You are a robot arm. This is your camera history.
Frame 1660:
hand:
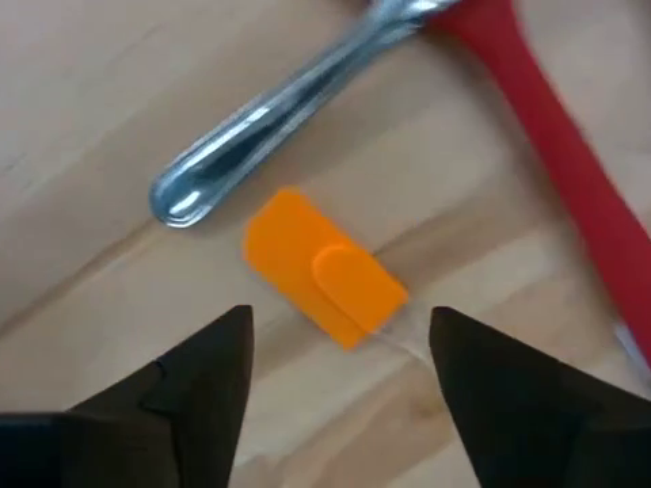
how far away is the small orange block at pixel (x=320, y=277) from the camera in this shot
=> 15.4 centimetres
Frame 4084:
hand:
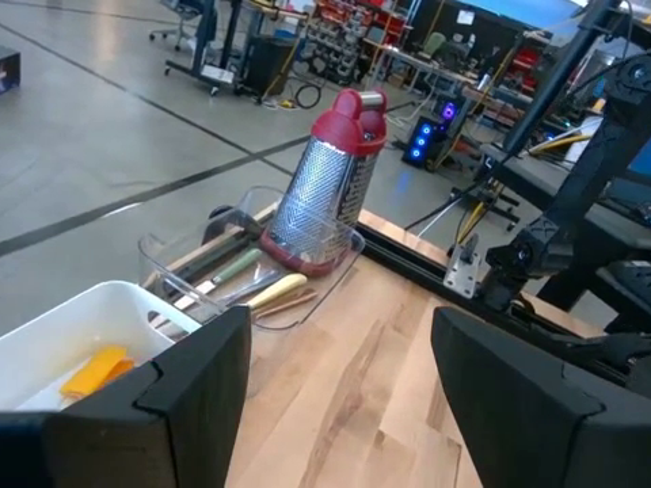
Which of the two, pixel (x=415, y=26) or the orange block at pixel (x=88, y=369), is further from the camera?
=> Pixel (x=415, y=26)
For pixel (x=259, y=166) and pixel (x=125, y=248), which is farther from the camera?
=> Pixel (x=259, y=166)
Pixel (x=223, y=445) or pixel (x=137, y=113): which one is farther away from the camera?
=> Pixel (x=137, y=113)
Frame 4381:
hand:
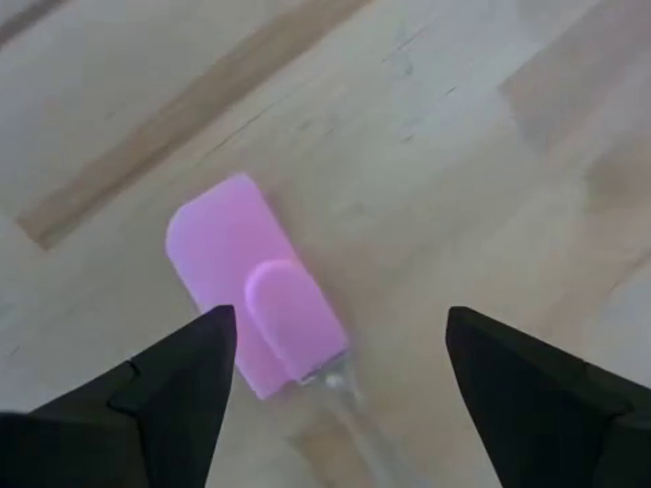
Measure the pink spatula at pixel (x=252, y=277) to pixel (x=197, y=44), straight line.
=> 6.4 centimetres
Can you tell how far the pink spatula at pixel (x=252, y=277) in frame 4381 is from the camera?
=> 12.2 centimetres
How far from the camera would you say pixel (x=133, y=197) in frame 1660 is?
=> 15.0 centimetres
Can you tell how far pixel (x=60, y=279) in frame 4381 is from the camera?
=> 11.0 centimetres
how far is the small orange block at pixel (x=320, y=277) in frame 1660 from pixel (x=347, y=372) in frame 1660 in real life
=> 4.3 centimetres
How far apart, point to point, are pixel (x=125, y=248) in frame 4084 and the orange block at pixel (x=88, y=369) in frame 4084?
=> 165.3 centimetres
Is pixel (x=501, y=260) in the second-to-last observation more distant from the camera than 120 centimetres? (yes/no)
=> No
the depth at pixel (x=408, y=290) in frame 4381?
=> 14.0 centimetres
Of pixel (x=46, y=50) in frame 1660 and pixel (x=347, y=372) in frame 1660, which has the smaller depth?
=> Pixel (x=46, y=50) in frame 1660
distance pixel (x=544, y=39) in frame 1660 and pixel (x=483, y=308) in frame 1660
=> 9.4 centimetres
